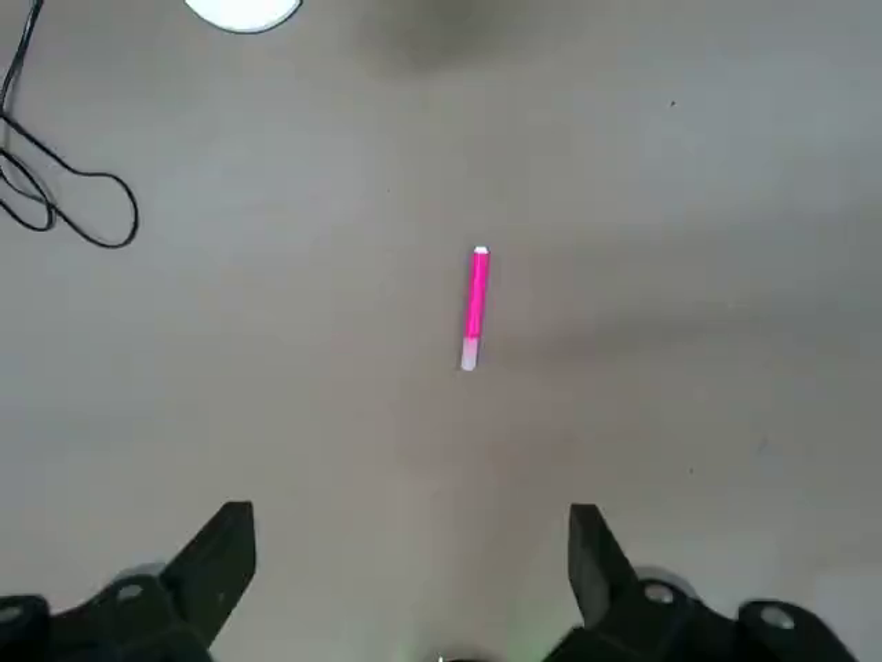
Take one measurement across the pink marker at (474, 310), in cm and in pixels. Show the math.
Actual size ≈ 13.3 cm
Edges: (468, 370), (482, 245)
Size in the image = sqrt((482 - 468)^2 + (370 - 245)^2) = 126 px
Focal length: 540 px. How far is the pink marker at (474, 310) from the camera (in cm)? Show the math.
Depth = focal length * actual size / size in the image = 540 * 13.3 / 126 = 57.0 cm
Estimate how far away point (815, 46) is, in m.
0.522
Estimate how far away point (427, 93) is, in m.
0.528
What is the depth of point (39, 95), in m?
0.525
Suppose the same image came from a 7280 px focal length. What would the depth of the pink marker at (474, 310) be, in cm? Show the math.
Depth = focal length * actual size / size in the image = 7280 * 13.3 / 126 = 768.4 cm
